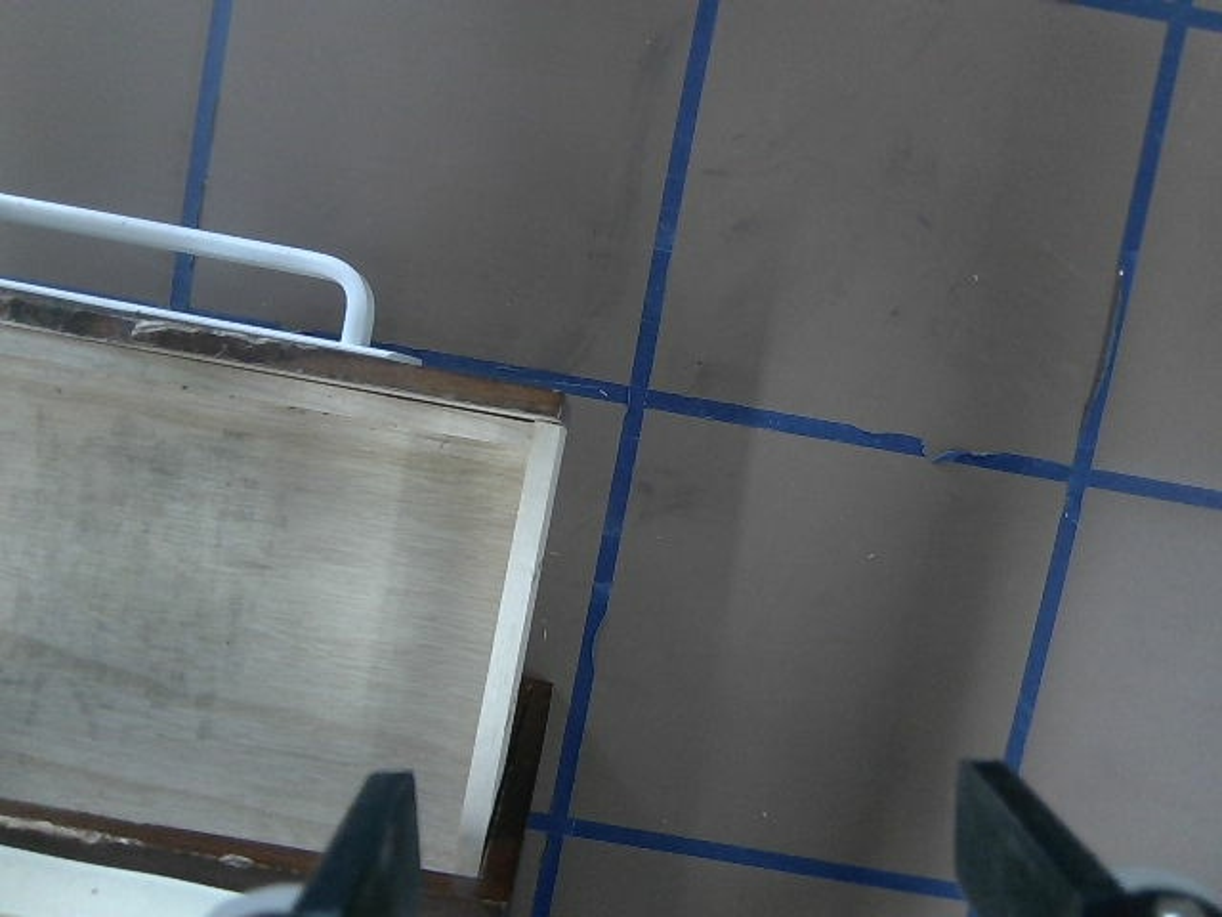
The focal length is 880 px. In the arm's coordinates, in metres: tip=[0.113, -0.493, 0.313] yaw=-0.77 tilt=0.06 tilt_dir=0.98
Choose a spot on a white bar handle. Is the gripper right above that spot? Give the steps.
White bar handle: pixel (100, 224)
Going straight down, the gripper lands at: (646, 548)
Gap right in the picture ≈ -0.190 m
Gap up in the picture ≈ 0.137 m
Picture right, in the arm's axes = (cos(yaw), sin(yaw)) = (cos(-0.77), sin(-0.77)) = (0.718, -0.696)
Picture up, in the arm's axes = (-sin(yaw), cos(yaw)) = (0.696, 0.718)
Move = gap right · picture right + gap up · picture up = -0.190 · (0.718, -0.696) + 0.137 · (0.696, 0.718) = (-0.041, 0.231) m
New position = tip + move = (0.113, -0.493) + (-0.041, 0.231) = (0.072, -0.262) m
Distance to move = √((-0.041)² + 0.231²) = 0.235 m
Lined up (within 0.02 m)? 0.235 ≥ 0.02, so no
